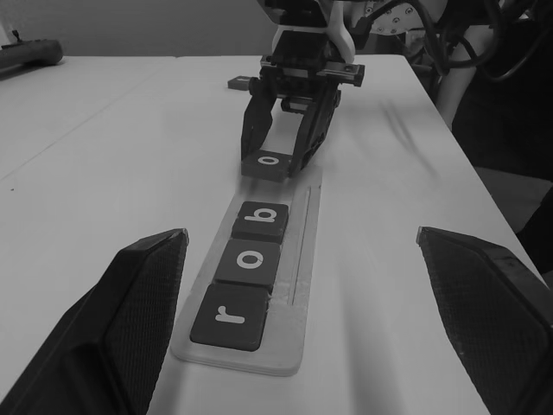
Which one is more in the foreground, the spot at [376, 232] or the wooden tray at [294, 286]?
The wooden tray at [294, 286].
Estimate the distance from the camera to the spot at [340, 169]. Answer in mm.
262 mm.
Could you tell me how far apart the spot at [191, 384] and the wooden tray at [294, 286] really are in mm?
62 mm.
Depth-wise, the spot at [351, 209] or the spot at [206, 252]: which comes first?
The spot at [206, 252].
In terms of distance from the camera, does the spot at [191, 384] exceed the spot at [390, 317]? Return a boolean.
False
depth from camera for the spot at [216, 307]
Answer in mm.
152 mm.
